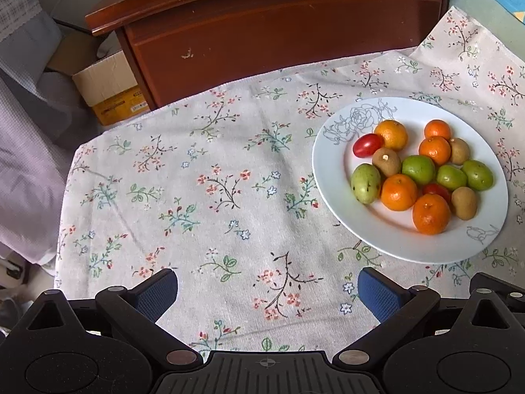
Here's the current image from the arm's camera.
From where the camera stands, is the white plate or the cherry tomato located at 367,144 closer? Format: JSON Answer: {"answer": "white plate"}
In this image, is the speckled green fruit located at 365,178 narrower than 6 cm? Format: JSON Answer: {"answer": true}
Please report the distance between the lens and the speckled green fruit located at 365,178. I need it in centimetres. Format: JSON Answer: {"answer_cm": 22.8}
